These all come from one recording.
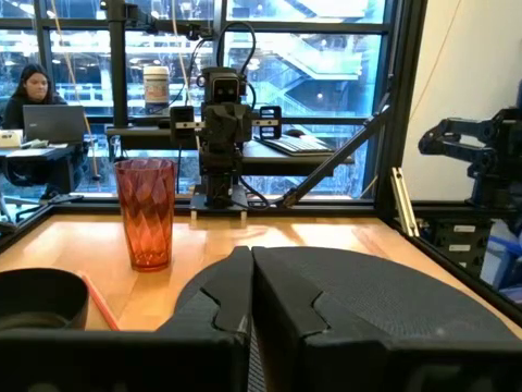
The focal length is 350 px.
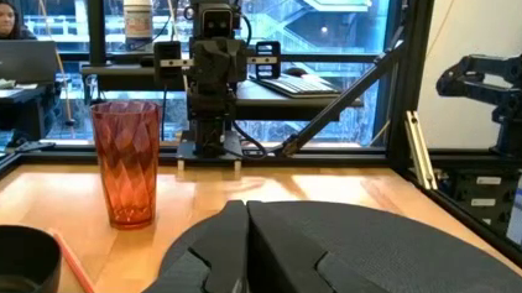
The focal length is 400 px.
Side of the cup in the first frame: left.
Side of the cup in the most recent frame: left.
